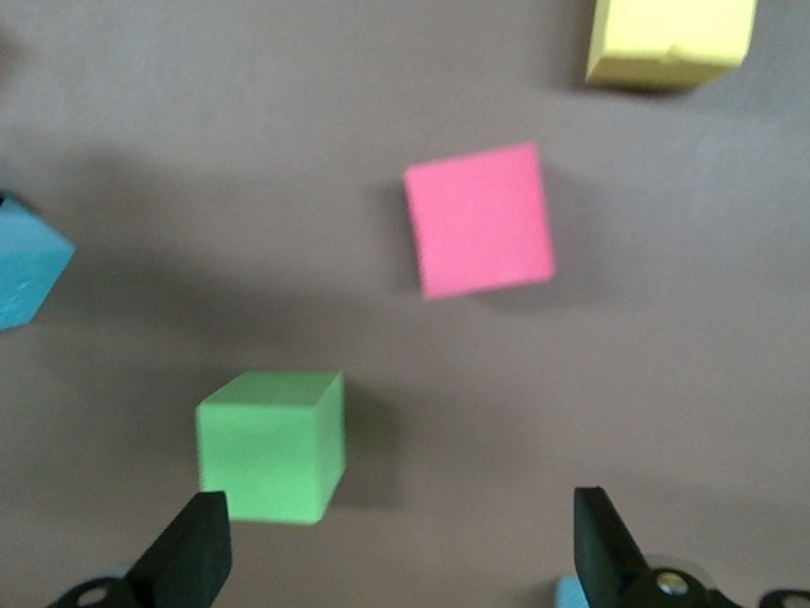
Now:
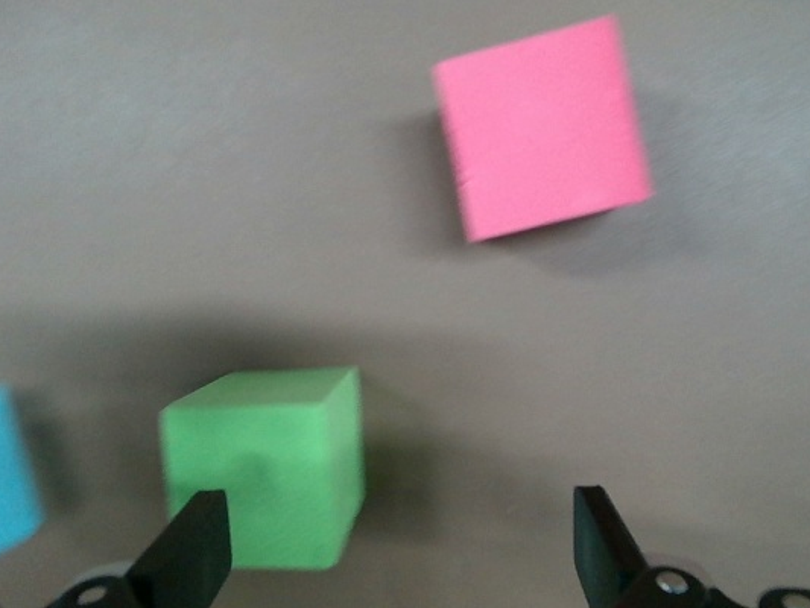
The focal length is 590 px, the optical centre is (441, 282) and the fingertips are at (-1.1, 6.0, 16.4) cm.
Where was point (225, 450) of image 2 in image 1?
[241, 436]
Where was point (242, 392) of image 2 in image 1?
[254, 391]
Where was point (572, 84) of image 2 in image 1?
[502, 192]
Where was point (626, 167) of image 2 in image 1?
[538, 254]
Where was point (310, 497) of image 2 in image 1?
[303, 473]
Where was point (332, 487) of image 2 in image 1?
[320, 464]
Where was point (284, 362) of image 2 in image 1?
[286, 363]
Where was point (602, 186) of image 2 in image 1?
[520, 266]
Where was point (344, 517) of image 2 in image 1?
[329, 485]
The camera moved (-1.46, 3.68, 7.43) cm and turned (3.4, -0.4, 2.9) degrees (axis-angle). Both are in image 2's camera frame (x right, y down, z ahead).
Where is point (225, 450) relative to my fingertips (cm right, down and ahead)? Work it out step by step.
Same point in image 1: (241, 436)
Lens distortion: small
Corrected for the turn = (241, 436) rotated by (-3.4, 0.4, -2.9) degrees = (251, 484)
Shift in y = 484 - 450 = 34 px
Pixels from centre = 484 - 282 = 202 px
Depth = (focal length × move down - pixels from centre × move ahead) / shift = (590 × 3.68 - 202 × 7.43) / 34 = (2171.2 - 1500.86) / 34 = 670.34 / 34 = 19.7 cm
Right of the camera = (x - centre x) × depth / focal length = (225 - 441) × 19.7 / 590 = -7.2 cm
Down from the camera = (y - centre y) × depth / focal length = (450 - 282) × 19.7 / 590 = 5.6 cm
From the fingertips = (right, down, depth) - fingertips = (-7.2, 5.6, 19.7) - (-1.1, 6.0, 16.4) = (-6.1, -0.4, 3.3) cm
Between the fingers? no
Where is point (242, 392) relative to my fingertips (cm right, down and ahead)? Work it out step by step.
Same point in image 1: (254, 391)
Lens distortion: small
Corrected for the turn = (254, 391) rotated by (-3.4, 0.4, -2.9) degrees = (263, 437)
Shift in y = 437 - 392 = 45 px
Pixels from centre = 437 - 282 = 155 px
Depth = (focal length × move down - pixels from centre × move ahead) / shift = (590 × 3.68 - 155 × 7.43) / 45 = (2171.2 - 1151.65) / 45 = 1019.55 / 45 = 22.7 cm
Right of the camera = (x - centre x) × depth / focal length = (242 - 441) × 22.7 / 590 = -7.7 cm
Down from the camera = (y - centre y) × depth / focal length = (392 - 282) × 22.7 / 590 = 4.2 cm
From the fingertips = (right, down, depth) - fingertips = (-7.7, 4.2, 22.7) - (-1.1, 6.0, 16.4) = (-6.6, -1.8, 6.3) cm
Between the fingers? no
